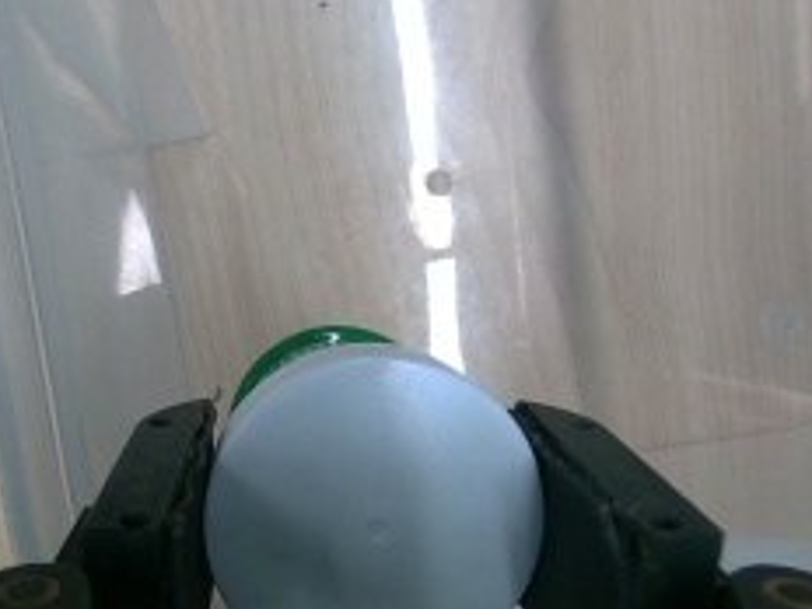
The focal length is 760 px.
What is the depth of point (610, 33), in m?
0.176
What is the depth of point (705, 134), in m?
0.180
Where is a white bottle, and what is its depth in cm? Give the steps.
Pixel: (369, 526)
Edges: (208, 511), (540, 511)
Size in the image = 540 - 208 = 332 px
True size ~ 3.8 cm
Distance = focal length * true size / size in the image = 760 * 3.8 / 332 = 8.7 cm
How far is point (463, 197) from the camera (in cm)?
18.1
